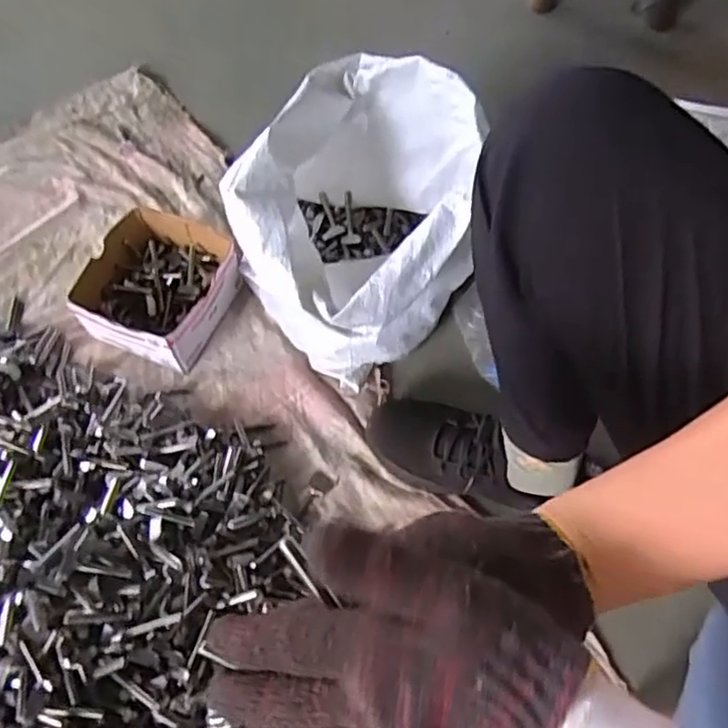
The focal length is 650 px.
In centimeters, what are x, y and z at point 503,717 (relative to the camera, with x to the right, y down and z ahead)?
(5.0, 12.8, 23.7)

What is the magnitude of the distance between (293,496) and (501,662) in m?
0.460

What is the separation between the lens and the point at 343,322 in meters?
0.550

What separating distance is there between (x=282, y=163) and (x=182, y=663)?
17.76 inches

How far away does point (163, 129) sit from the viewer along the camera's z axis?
0.929m

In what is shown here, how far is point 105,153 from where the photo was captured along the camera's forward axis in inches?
35.54

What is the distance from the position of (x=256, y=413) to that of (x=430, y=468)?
8.21 inches

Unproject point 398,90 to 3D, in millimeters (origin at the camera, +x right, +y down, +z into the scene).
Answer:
(33, -264, 629)

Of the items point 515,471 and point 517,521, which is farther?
point 515,471

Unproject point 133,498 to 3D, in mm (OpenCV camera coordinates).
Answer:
(-226, 132, 639)

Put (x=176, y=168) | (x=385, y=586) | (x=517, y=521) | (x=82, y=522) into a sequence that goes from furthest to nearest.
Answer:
(x=176, y=168), (x=82, y=522), (x=517, y=521), (x=385, y=586)

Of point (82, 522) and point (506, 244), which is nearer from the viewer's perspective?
point (506, 244)

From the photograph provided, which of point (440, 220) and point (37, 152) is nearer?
point (440, 220)

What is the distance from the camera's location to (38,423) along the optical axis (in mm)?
682

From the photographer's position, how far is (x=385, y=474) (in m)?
0.693

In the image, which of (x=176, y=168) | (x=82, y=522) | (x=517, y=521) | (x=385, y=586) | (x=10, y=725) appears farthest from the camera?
(x=176, y=168)

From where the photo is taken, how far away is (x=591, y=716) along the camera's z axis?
0.234m

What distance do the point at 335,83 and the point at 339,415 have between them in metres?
0.341

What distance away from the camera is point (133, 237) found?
2.538 feet

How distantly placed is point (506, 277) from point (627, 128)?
0.109m

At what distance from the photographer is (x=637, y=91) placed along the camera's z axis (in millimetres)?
371

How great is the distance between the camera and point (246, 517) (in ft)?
2.106
